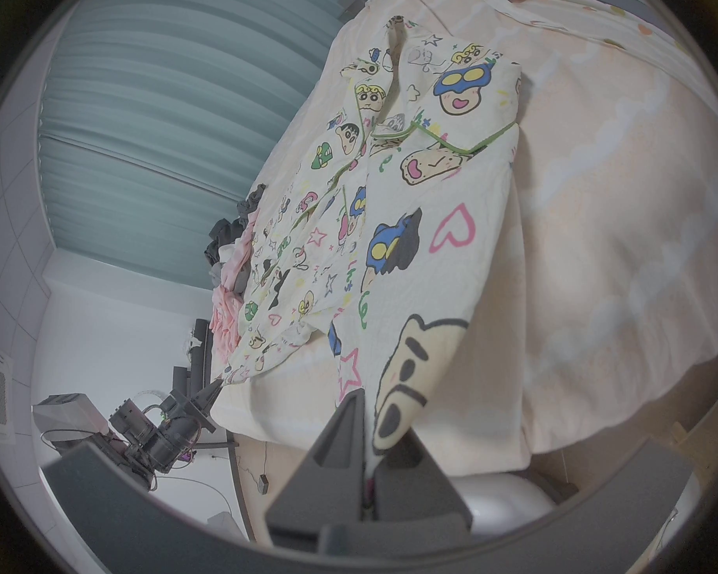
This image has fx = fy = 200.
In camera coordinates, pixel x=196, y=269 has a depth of 206.4 cm.
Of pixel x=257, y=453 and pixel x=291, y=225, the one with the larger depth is pixel x=257, y=453.
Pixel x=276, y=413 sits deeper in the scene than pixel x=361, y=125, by 4.7 cm.
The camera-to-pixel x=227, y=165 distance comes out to 126.5 cm.
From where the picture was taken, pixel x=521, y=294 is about 8.9 cm away.
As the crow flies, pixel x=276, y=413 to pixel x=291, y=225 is 30.2 cm.
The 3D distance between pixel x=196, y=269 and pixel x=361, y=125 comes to 270.4 cm.
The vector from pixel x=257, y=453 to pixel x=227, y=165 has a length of 241.6 cm.
